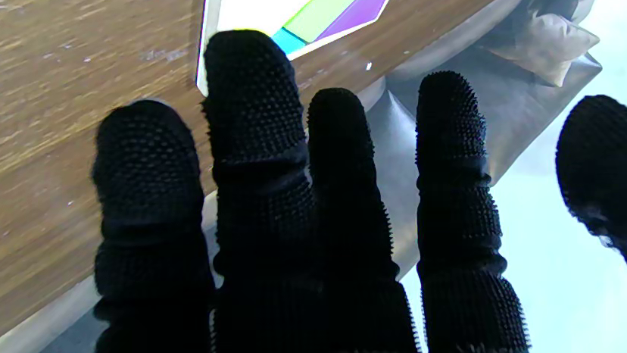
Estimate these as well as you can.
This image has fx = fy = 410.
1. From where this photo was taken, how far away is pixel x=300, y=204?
The camera's distance to pixel x=300, y=204 comes out to 3.3 inches.
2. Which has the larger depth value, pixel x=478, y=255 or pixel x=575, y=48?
Comparing pixel x=478, y=255 with pixel x=575, y=48, the object at greater depth is pixel x=575, y=48.
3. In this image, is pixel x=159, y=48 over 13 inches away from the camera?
No
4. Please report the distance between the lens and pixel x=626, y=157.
The camera sees pixel x=626, y=157 at a depth of 2.7 inches.
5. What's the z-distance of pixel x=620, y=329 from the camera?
Relative to the camera, pixel x=620, y=329 sits at a depth of 22.8 inches.
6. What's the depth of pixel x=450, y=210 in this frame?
The z-distance from the camera to pixel x=450, y=210 is 4.3 inches.
